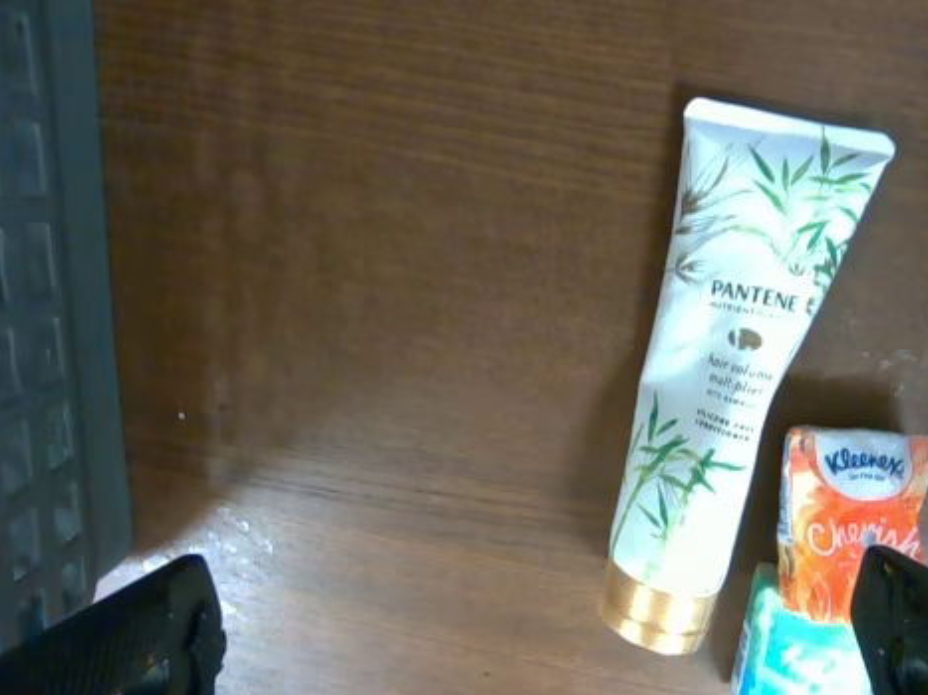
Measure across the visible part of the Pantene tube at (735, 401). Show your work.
Physical span ≈ 21.4 cm
Edges: (686, 651), (792, 117)
Span in pixels = sqrt((792 - 686)^2 + (651 - 117)^2) = 544 px
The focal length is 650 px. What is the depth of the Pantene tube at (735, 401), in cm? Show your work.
Depth = focal length * physical span / span in pixels = 650 * 21.4 / 544 = 25.6 cm
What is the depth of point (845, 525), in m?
0.26
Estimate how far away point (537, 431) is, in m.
0.29
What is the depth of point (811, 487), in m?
0.26
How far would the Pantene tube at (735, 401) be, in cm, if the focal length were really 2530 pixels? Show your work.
Depth = focal length * physical span / span in pixels = 2530 * 21.4 / 544 = 99.5 cm
